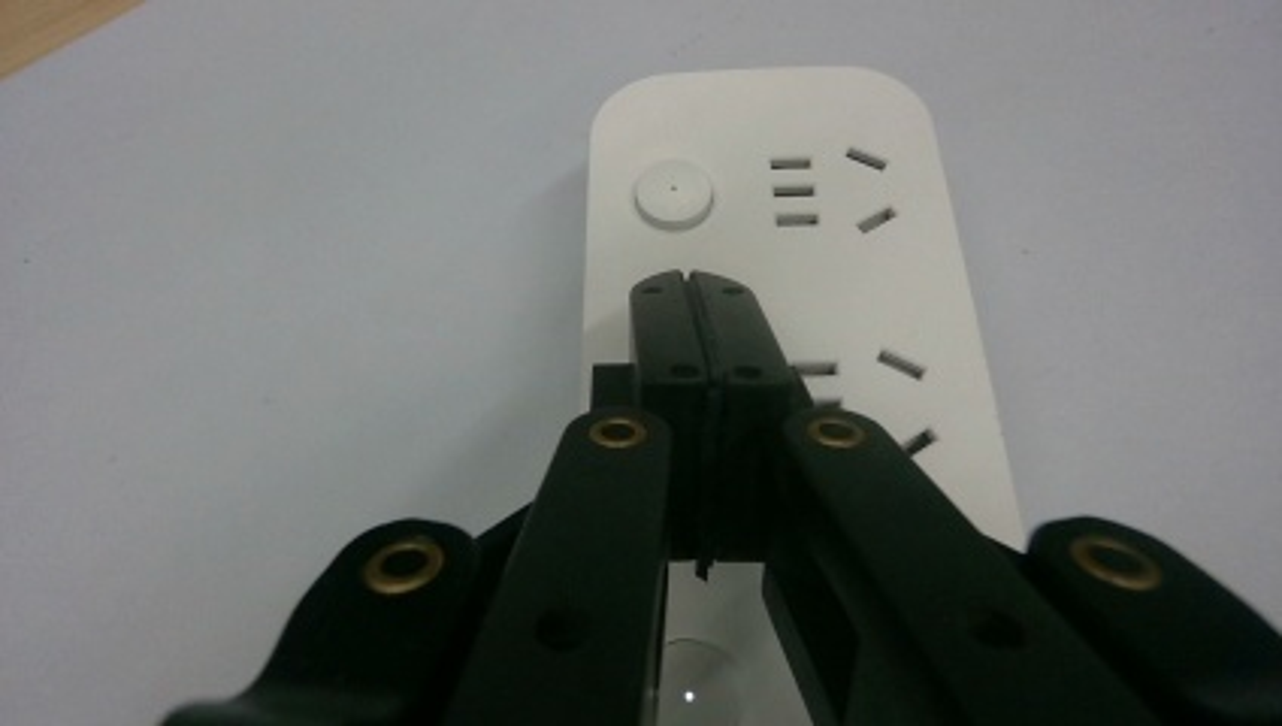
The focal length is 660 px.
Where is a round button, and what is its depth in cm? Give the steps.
Position in the image: (675, 195)
Endpoints: (636, 195), (712, 195)
Size in the image = 712 − 636 = 76 px
Actual size ≈ 1.4 cm
Distance from the camera = focal length × actual size ÷ size in the image = 660 × 1.4 ÷ 76 = 12.2 cm
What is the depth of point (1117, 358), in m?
0.141
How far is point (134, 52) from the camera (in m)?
0.199
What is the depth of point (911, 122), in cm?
13.0
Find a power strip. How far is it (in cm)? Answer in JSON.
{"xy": [923, 285], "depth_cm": 11.7}
